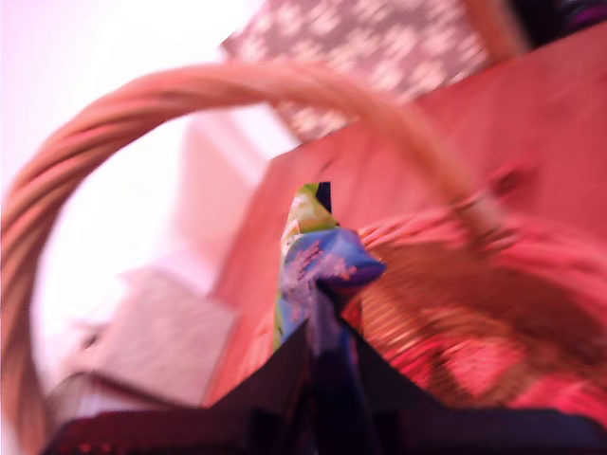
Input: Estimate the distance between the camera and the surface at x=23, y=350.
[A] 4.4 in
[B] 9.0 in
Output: A
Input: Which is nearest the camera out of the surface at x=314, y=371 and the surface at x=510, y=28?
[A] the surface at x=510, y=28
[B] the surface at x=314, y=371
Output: B
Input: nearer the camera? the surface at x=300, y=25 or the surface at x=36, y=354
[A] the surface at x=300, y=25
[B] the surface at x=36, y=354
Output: B
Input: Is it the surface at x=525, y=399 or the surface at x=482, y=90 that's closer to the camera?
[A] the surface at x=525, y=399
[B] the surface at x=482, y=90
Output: A
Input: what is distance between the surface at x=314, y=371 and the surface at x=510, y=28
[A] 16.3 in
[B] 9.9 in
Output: A
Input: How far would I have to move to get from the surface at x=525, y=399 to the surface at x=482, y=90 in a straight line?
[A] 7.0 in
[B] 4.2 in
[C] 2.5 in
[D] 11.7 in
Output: D
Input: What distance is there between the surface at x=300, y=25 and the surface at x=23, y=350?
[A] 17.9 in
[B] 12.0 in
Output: A
